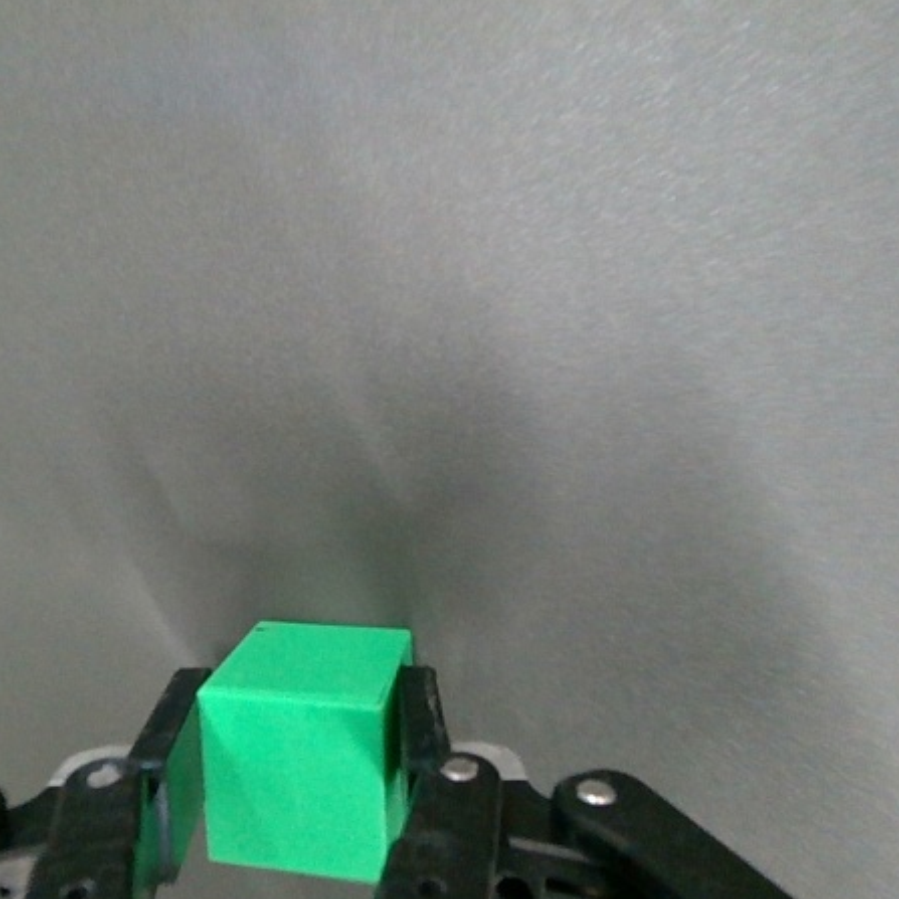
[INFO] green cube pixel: (304,751)
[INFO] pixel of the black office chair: Not in view
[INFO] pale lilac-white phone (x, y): Not in the image
